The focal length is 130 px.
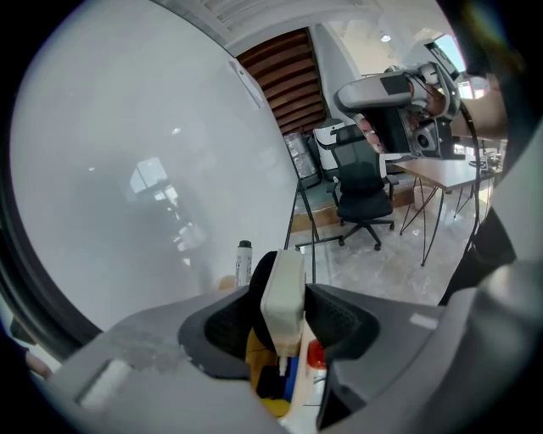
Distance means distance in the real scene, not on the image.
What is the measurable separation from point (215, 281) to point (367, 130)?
290 millimetres

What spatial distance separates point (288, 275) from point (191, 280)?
115mm

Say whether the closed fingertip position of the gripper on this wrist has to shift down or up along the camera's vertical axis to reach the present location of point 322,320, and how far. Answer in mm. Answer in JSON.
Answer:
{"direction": "down", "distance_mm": 23}

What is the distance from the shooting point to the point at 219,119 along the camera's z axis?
0.229 metres

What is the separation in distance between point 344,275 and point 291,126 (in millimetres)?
3101

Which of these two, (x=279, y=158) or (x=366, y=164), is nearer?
(x=279, y=158)

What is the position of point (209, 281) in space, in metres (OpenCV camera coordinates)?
(-0.085, 0.083, 0.149)

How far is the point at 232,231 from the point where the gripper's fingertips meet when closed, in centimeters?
13.2

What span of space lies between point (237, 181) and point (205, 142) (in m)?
0.096

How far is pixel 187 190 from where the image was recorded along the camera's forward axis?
143mm

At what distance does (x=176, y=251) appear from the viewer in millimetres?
115

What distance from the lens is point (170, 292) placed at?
9.6 cm

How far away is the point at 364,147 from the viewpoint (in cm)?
105.9

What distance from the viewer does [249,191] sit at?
29.5 cm

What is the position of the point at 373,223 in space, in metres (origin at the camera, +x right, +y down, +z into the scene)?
(1.057, 0.042, 1.159)

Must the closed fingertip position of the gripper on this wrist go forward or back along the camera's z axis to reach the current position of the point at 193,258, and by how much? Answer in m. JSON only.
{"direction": "forward", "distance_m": 0.024}

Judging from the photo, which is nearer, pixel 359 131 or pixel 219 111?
pixel 219 111

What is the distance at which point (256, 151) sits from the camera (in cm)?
38.6

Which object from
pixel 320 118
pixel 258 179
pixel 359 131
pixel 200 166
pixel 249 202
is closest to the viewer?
pixel 200 166

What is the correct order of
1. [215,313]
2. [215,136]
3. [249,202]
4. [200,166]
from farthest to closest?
1. [249,202]
2. [215,136]
3. [200,166]
4. [215,313]

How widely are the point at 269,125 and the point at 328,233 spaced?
140.8 centimetres

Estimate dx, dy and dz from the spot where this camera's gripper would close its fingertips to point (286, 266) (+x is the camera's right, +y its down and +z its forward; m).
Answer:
(0.002, -0.015, -0.010)

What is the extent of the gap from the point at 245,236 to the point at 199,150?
17.1 cm

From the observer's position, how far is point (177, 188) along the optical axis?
0.130 metres

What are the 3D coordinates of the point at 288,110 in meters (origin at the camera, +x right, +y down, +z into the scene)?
(0.279, -2.193, 2.107)

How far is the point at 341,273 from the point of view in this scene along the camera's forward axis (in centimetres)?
109.2

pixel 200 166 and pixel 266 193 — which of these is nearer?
pixel 200 166
